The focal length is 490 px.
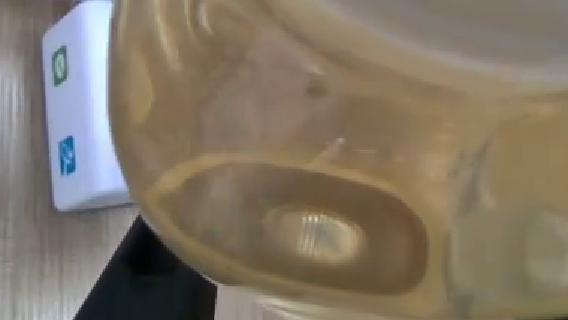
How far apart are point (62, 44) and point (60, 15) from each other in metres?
0.041

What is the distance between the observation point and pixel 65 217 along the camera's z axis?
0.839 ft

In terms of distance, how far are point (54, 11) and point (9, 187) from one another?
0.100m

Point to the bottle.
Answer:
(428,150)

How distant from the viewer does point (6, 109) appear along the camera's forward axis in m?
0.247

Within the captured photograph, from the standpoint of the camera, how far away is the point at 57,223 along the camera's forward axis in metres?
0.252

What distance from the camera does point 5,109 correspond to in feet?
0.809

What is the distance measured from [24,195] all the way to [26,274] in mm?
38

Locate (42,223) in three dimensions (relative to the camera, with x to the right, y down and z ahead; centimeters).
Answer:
(-12.0, 3.2, 24.8)

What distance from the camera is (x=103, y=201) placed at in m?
0.244

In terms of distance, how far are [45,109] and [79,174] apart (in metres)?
0.055

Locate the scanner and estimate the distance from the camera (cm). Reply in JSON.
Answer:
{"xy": [85, 105], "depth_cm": 22.3}

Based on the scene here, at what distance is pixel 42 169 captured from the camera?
0.829 feet

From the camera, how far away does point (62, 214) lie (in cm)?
25.5

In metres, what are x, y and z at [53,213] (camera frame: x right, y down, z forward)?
(-0.117, 0.027, 0.252)

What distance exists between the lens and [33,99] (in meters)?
0.256
